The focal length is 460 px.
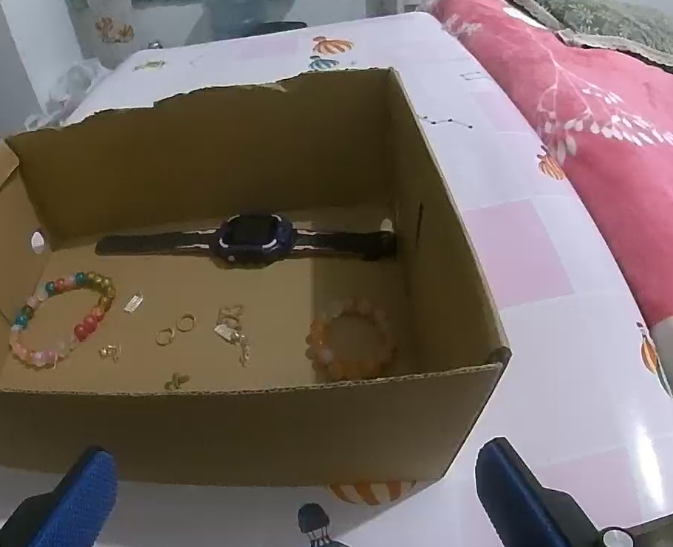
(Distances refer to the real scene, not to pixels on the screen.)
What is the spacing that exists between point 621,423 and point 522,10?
0.721m

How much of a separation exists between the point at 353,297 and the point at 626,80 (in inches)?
21.09

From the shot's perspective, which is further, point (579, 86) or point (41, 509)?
point (579, 86)

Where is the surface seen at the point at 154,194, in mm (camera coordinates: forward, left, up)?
(323, 137, 62)

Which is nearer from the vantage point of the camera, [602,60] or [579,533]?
[579,533]

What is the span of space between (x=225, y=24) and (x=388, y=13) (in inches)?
27.55

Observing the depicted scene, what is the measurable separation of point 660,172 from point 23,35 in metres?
1.925

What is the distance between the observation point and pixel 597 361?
0.230 metres

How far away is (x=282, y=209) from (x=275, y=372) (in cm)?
13.9

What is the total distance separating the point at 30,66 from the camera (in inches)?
52.81

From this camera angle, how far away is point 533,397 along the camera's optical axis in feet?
0.739

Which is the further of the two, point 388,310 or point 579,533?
point 388,310

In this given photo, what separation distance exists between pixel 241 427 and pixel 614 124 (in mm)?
441

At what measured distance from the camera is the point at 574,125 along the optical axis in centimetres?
38.4

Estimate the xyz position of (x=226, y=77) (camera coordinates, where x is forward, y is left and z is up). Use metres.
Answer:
(0.570, 0.143, 0.271)

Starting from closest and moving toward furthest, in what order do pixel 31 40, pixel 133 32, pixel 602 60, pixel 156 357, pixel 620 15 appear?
pixel 156 357 → pixel 602 60 → pixel 620 15 → pixel 31 40 → pixel 133 32

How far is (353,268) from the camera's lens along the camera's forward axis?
0.300 m

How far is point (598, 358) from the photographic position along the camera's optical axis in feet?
0.757

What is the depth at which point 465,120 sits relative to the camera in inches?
16.61

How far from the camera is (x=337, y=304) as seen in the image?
27.6 cm

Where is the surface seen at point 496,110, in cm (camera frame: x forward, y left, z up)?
(43.1, -16.6, 17.0)

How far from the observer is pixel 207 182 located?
32.0 centimetres

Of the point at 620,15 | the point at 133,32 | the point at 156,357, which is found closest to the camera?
the point at 156,357
